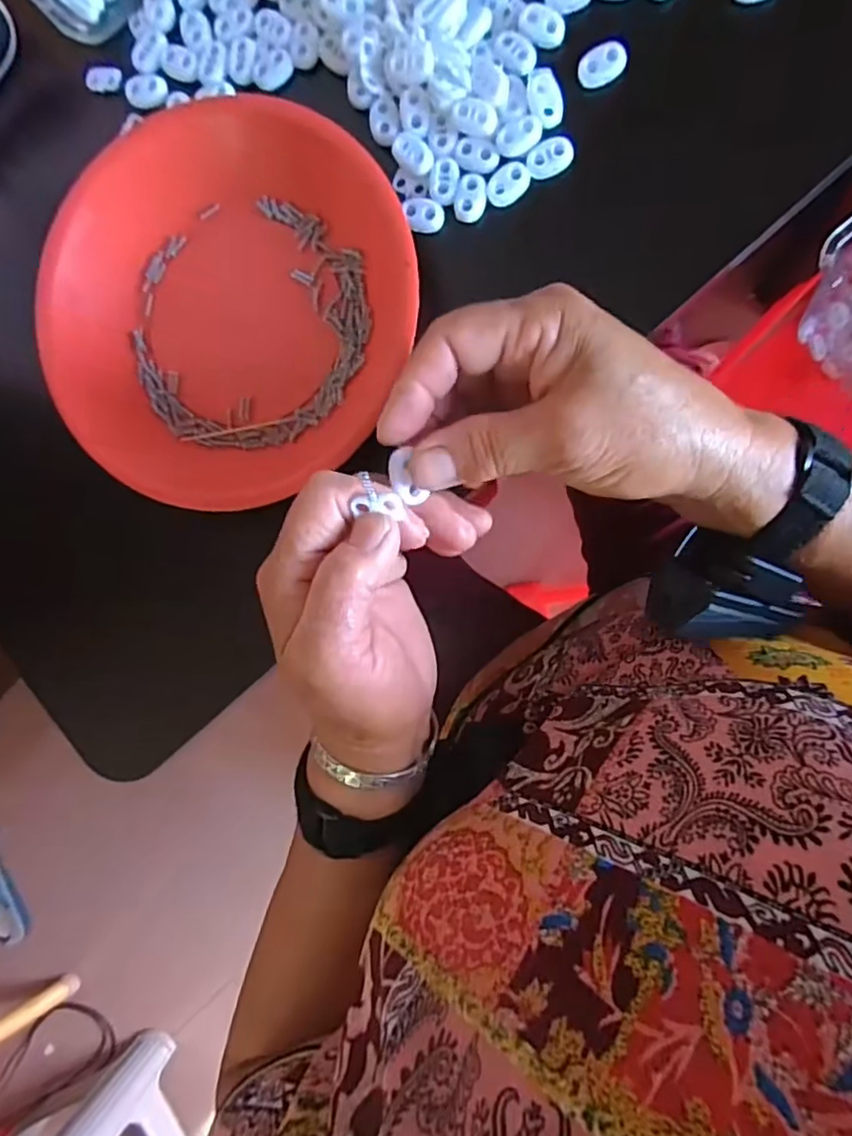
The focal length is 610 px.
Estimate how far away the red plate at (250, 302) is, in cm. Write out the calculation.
Endpoints: (226, 97), (226, 511)
Actual size ~ 21.0 cm
Size in pixels = 511 - 97 = 414 px
Distance = focal length * actual size / size in pixels = 610 * 21.0 / 414 = 30.9 cm
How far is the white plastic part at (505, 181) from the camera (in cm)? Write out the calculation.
Endpoints: (525, 167), (489, 203)
Actual size ~ 2.5 cm
Size in pixels = sqrt((525 - 489)**2 + (203 - 167)**2) = 51 px
Distance = focal length * actual size / size in pixels = 610 * 2.5 / 51 = 29.9 cm
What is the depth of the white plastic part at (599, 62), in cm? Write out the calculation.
Endpoints: (577, 65), (627, 65)
Actual size ~ 2.3 cm
Size in pixels = 627 - 577 = 50 px
Distance = focal length * actual size / size in pixels = 610 * 2.3 / 50 = 28.1 cm
